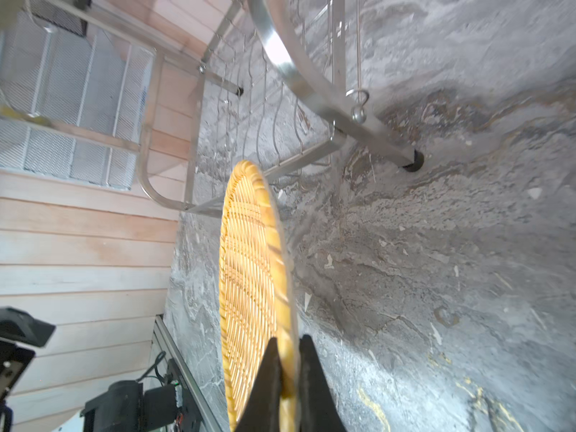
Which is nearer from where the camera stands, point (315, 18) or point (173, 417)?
point (315, 18)

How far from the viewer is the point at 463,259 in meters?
0.156

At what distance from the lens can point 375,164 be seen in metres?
0.215

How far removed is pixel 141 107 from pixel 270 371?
690mm

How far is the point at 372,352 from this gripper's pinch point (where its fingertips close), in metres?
0.132

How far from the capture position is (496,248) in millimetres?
144

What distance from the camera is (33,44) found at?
0.477 meters

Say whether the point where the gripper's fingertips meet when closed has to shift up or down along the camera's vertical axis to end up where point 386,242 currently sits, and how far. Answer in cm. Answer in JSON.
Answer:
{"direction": "up", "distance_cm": 2.9}

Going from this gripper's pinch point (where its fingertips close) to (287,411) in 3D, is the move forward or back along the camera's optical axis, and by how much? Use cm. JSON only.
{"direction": "back", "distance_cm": 2.1}

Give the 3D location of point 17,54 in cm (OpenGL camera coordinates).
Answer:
(-53.4, 30.0, -47.0)

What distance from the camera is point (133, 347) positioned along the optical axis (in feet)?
2.352

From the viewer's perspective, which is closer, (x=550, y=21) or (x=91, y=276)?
(x=550, y=21)

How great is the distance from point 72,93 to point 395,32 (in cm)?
63.1

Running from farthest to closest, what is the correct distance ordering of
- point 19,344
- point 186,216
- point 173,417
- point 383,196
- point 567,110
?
point 186,216
point 173,417
point 19,344
point 383,196
point 567,110

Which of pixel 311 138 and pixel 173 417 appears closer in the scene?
pixel 311 138

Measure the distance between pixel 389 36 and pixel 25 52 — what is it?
683 millimetres

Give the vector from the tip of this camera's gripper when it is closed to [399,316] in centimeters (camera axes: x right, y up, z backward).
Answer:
(8.5, -2.2, -8.7)

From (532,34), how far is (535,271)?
0.131 metres

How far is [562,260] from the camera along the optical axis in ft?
0.407

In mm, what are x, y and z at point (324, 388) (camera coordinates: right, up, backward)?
(10, -45, -68)

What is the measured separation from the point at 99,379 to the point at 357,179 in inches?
33.88

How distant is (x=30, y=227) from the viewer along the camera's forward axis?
0.568m

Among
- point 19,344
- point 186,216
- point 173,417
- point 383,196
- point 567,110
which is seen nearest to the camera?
point 567,110

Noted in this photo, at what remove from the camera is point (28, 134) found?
0.462m

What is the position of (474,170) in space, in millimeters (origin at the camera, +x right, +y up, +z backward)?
(122, 28, -157)

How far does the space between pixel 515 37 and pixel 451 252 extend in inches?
5.18

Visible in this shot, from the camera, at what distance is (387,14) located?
226 mm
